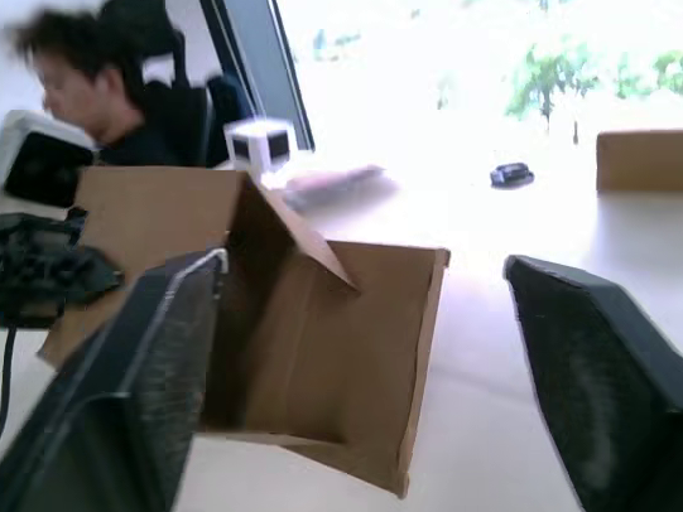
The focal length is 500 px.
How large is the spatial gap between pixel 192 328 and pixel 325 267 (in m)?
0.150

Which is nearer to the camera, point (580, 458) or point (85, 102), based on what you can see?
point (580, 458)

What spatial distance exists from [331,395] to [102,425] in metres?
0.165

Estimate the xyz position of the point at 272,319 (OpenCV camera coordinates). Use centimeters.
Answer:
(-3.1, 2.9, 22.2)

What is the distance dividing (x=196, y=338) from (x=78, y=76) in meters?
0.968

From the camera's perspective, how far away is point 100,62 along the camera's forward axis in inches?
34.72

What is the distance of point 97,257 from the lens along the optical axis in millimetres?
205

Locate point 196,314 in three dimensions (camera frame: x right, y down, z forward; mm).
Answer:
(-25, 10, 86)

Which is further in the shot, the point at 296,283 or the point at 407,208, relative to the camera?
the point at 407,208

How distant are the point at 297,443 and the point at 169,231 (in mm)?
102

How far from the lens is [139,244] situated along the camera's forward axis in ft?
0.664

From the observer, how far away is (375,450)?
8.10 inches

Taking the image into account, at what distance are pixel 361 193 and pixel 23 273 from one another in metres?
0.438

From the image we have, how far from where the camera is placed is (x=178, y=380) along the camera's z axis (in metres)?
0.077

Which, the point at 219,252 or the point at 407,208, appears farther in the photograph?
the point at 407,208

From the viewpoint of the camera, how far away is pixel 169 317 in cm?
7.3

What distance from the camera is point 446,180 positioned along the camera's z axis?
1.889 feet

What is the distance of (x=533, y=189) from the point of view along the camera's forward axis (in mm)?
504

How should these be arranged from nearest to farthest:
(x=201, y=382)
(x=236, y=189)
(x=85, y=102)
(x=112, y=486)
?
(x=112, y=486) < (x=201, y=382) < (x=236, y=189) < (x=85, y=102)

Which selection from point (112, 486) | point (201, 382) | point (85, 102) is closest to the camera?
point (112, 486)

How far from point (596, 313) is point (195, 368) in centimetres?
6.5

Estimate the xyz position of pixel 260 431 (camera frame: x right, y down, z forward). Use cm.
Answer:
(-3.3, 7.2, 20.0)

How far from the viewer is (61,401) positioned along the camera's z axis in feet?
0.196
